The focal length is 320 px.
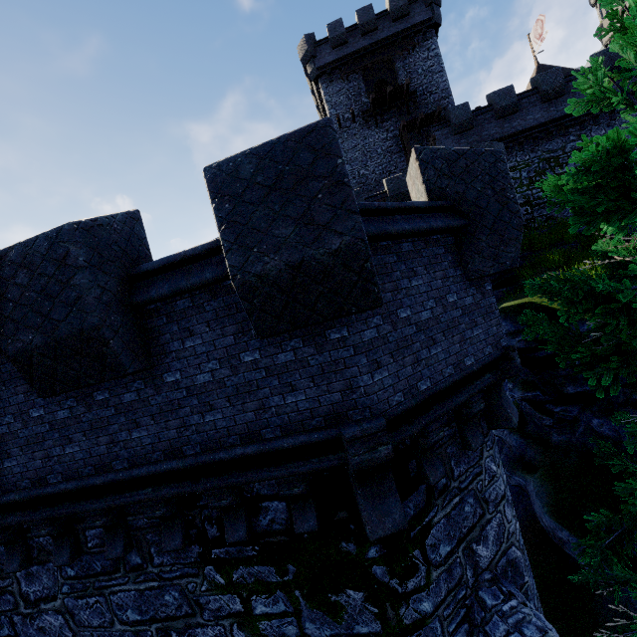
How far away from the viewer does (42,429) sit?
449 cm

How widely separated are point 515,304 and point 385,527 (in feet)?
40.7

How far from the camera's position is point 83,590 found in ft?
16.6

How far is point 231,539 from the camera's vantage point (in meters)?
4.29

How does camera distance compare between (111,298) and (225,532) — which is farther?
(225,532)

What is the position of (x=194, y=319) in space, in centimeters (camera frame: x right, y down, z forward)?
(-155, 2, 399)

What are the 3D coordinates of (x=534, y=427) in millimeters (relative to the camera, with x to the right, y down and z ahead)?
(9431, 4748, 13875)

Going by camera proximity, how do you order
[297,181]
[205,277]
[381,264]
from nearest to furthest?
[297,181], [205,277], [381,264]

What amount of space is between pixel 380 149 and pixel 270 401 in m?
28.0

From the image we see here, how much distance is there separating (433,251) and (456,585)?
4.81 m

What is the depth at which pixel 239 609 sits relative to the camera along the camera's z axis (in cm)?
454

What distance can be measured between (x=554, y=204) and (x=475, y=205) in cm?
160

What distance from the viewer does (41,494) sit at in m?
4.43

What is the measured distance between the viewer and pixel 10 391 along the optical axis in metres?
4.57

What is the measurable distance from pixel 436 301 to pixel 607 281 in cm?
204

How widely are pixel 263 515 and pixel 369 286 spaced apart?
11.6 feet

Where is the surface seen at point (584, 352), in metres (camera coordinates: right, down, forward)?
(4.34, 0.56, 5.19)

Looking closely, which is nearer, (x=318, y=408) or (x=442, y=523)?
(x=318, y=408)

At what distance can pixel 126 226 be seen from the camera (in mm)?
4305

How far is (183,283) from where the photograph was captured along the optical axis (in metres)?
3.80

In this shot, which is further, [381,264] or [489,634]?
[489,634]

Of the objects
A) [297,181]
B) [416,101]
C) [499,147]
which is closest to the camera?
[297,181]

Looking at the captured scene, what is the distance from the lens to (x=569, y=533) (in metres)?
9.82
